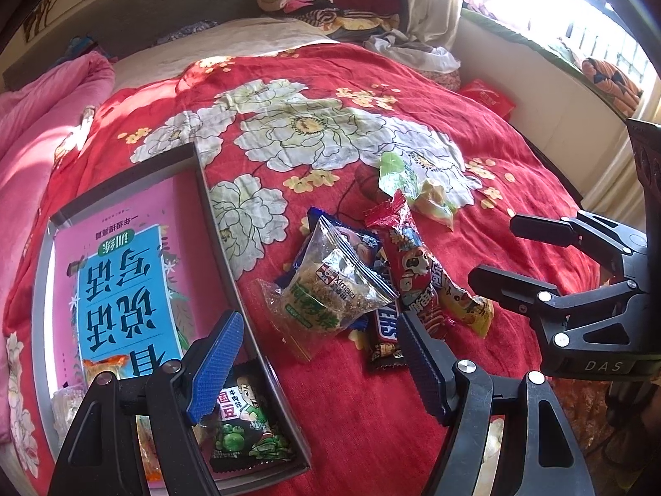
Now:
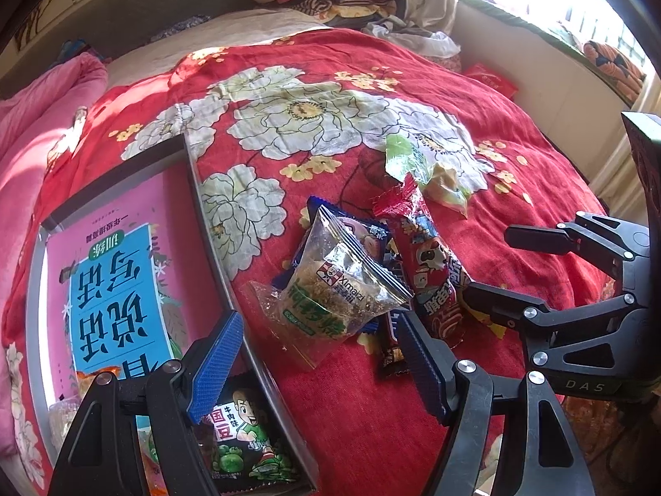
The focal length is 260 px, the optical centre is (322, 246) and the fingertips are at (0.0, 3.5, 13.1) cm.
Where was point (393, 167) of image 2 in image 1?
[385, 183]
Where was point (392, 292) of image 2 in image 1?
[380, 293]
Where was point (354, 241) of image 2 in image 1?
[349, 247]
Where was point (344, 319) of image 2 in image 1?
[338, 314]
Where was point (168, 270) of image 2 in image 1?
[177, 268]
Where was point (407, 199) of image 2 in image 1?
[395, 213]
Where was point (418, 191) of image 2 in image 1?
[406, 206]
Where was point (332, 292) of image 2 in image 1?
[329, 290]
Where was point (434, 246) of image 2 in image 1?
[418, 255]
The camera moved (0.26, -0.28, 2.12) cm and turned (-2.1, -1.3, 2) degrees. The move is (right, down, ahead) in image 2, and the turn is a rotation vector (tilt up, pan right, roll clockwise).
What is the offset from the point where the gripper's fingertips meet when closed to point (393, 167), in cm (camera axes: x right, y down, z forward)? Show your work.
Match in image 1: (385, 183)
Lens distortion: small
With the camera's turn undone = (385, 183) rotated by (2.1, 1.3, -2) degrees = (389, 170)
Parallax in x = 389 - 393 = -4 px, too small to triangulate
Depth by eye ≈ 16.7 cm
Right of the camera ≈ 4.9 cm
Down from the camera ≈ -5.4 cm
Offset = (right, down, depth) - fingertips = (4.9, -5.4, 16.7) - (0.0, 3.5, 13.1) = (4.9, -8.9, 3.6) cm
Is that point where the fingertips would close? no
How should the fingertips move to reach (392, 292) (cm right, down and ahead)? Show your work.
Match in image 1: (380, 293)
Lens distortion: small
With the camera's turn undone = (380, 293) rotated by (2.1, 1.3, -2) degrees = (387, 281)
Parallax in y = 281 - 292 = -11 px
Pixels from centre = 281 - 246 = 35 px
Depth = (focal length · move down - pixels from centre · move ahead) / parallax = (260 · (-0.28) - 35 · 2.12) / (-11) = (-72.8 - 74.2) / (-11) = -147 / (-11) = 13.4 cm
Right of the camera ≈ 3.8 cm
Down from the camera ≈ 2.5 cm
Offset = (right, down, depth) - fingertips = (3.8, 2.5, 13.4) - (0.0, 3.5, 13.1) = (3.8, -1.0, 0.3) cm
Is that point where the fingertips would close? maybe
